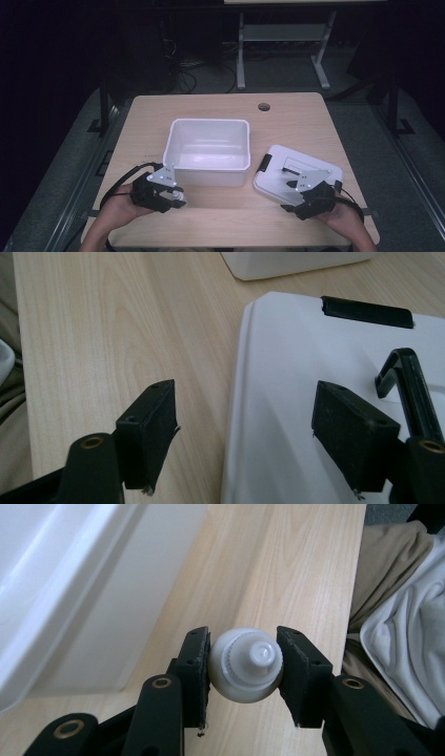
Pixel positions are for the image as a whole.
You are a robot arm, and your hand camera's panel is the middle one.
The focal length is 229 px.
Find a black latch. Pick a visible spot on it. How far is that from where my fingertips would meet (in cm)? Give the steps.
Where the fingertips would meet: pixel (240, 391), depth ≈ 11.2 cm
Black latch: pixel (365, 311), depth ≈ 16.4 cm
Ahead = object depth − fingertip depth = 16.4 − 11.2 = 5.2 cm
Right of the fingertips ≈ 9.5 cm
Down from the fingertips ≈ -5.5 cm
Straight-line distance = √(ahead² + right² + down²) = √(5.2² + 9.5² + (-5.5)²) = 12.1 cm
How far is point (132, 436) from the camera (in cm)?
6.5
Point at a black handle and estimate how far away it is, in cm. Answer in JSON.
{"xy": [407, 382], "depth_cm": 10.1}
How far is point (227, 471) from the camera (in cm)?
12.6
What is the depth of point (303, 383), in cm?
13.8
